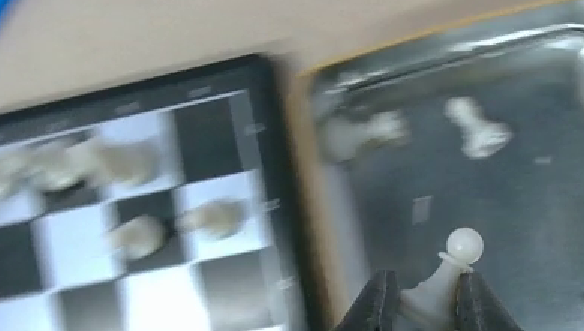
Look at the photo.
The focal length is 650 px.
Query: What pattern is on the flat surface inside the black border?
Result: It has a checkered pattern of alternating dark and white squares.
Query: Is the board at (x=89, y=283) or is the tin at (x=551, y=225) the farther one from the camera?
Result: board
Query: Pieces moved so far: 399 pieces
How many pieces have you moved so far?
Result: 399 pieces
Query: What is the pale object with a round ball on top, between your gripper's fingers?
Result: It is a white game piece that looks like a pawn.
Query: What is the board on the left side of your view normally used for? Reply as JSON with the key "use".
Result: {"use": "playing chess"}
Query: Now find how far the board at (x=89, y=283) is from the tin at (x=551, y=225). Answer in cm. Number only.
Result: 19.2
